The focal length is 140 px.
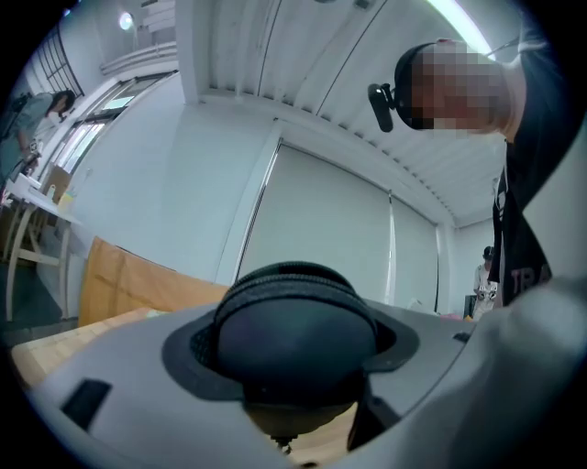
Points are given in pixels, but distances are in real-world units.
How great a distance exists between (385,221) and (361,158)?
0.904m

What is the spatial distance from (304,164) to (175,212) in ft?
4.335

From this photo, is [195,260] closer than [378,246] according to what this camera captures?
Yes

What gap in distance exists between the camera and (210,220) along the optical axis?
833 mm

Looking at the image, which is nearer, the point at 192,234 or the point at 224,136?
the point at 192,234

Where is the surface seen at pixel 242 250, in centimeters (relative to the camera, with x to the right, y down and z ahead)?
(-39.0, 13.6, 100.8)

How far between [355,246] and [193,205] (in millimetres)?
1493

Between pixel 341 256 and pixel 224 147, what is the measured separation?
1.478 meters

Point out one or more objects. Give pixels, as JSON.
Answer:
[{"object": "ribbed zipper track", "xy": [292, 277]}]

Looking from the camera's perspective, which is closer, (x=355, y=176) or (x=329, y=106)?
(x=329, y=106)

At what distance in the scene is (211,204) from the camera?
86.0 cm

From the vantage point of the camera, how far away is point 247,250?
102.5 cm

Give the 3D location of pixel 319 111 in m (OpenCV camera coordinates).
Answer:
(0.304, -1.444, 1.308)

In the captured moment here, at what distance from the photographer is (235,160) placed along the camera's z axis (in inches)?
39.42

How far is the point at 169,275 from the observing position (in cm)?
62.2

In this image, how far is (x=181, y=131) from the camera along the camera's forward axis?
35.71 inches

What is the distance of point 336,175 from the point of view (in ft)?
5.194

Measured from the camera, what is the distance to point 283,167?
136.1 centimetres
